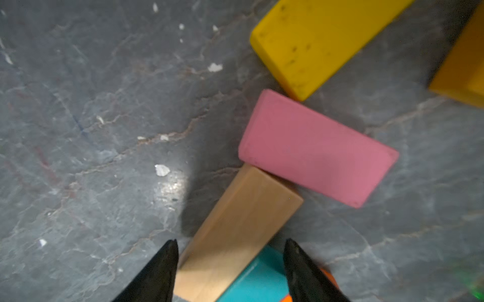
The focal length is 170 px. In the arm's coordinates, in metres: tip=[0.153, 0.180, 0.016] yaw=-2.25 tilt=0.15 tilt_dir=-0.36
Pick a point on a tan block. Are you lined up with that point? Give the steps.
Tan block: pixel (236, 224)
Spot straight below the gripper: (235, 247)
Offset right in the image: about 0.001 m
Offset up in the image: about 0.020 m
Image right, in the arm's axes = (cos(yaw), sin(yaw)) = (cos(-2.25), sin(-2.25)) = (-0.628, -0.778)
Image up, in the arm's axes = (-sin(yaw), cos(yaw)) = (0.778, -0.628)
Move = offset right * image right + offset up * image up = 0.001 * (-0.628, -0.778) + 0.020 * (0.778, -0.628) = (0.015, -0.013) m
Goal = tip + move = (0.153, 0.180) + (0.015, -0.013) = (0.168, 0.167) m
Length of the move = sqrt(0.015^2 + (-0.013)^2) = 0.01985 m
Lined up (within 0.02 m)? 0.01985 < 0.02, so yes
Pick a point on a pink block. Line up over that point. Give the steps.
Pink block: pixel (317, 149)
Spot straight below the gripper: (235, 247)
Offset right in the image: about 0.034 m
Offset up in the image: about 0.057 m
Image right, in the arm's axes = (cos(yaw), sin(yaw)) = (cos(-2.25), sin(-2.25)) = (-0.628, -0.778)
Image up, in the arm's axes = (-sin(yaw), cos(yaw)) = (0.778, -0.628)
Move = offset right * image right + offset up * image up = 0.034 * (-0.628, -0.778) + 0.057 * (0.778, -0.628) = (0.023, -0.062) m
Goal = tip + move = (0.153, 0.180) + (0.023, -0.062) = (0.176, 0.118) m
Length of the move = sqrt(0.023^2 + (-0.062)^2) = 0.066 m
Lined up before the move (within 0.02 m)? 0.066 >= 0.02, so no
